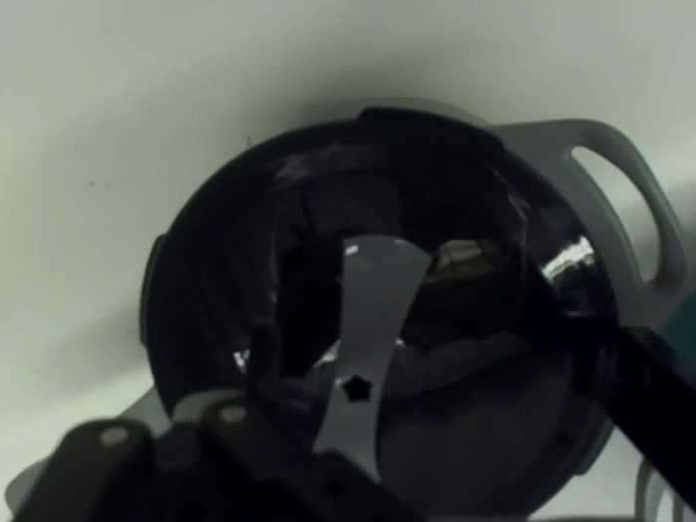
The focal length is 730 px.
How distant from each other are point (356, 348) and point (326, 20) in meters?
0.121

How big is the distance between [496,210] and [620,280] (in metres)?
0.032

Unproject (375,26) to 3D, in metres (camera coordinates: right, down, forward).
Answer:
(0.009, -0.074, 0.232)

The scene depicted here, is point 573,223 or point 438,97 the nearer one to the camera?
point 573,223

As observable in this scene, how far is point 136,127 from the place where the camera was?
0.803ft

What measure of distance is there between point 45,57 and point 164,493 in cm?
18.2

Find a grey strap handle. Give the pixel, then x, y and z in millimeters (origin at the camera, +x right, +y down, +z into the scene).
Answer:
[374, 304], at (6, 9, 157)

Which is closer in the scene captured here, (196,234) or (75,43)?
(196,234)

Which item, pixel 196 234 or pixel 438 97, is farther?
pixel 438 97

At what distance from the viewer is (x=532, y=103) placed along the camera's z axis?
23.4cm

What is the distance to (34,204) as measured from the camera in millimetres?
255

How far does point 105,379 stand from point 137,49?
122mm

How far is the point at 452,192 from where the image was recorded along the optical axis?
150mm

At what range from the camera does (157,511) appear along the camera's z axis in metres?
0.112

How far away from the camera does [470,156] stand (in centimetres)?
14.8

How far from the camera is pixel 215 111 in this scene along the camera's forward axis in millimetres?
242

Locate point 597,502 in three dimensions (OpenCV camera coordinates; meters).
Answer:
(0.090, 0.088, 0.269)

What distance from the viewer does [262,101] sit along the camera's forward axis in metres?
0.240

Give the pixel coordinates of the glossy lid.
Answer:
(491,411)
